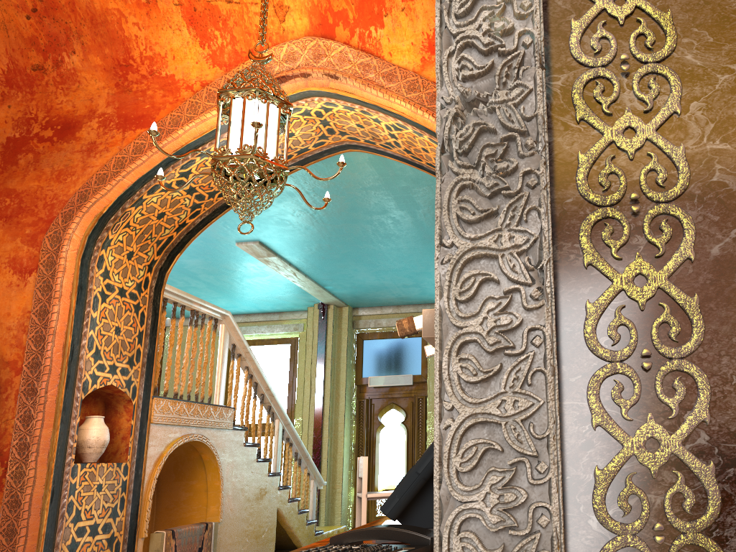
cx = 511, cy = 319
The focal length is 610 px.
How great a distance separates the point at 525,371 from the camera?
1.17m

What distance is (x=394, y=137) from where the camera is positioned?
563cm

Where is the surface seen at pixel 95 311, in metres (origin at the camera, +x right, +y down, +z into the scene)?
(-3.53, -0.07, 5.15)

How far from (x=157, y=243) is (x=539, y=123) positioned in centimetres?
566

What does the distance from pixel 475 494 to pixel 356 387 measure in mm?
12043

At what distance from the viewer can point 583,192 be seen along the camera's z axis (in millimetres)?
1351

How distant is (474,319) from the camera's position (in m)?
1.21

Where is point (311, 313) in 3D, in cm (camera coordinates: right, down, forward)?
(-419, -14, 1255)

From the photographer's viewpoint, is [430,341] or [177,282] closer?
[430,341]

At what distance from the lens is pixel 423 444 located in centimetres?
1228

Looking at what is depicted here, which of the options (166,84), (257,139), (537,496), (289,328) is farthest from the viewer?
(289,328)

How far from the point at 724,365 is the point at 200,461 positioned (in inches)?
278

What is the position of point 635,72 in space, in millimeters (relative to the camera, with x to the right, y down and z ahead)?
(267, -571, 1413)

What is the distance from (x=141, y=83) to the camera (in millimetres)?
5198

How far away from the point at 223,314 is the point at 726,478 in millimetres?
7159

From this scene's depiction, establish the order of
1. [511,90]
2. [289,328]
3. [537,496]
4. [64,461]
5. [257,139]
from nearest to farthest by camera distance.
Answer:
[537,496] → [511,90] → [257,139] → [64,461] → [289,328]

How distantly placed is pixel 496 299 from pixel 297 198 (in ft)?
22.7

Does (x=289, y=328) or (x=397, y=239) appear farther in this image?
(x=289, y=328)

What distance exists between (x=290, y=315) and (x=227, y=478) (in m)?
6.21

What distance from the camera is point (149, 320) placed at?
5838mm

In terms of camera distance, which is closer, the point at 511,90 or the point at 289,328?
the point at 511,90

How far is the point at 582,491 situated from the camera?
122 cm

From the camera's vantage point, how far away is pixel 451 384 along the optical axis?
1185 millimetres
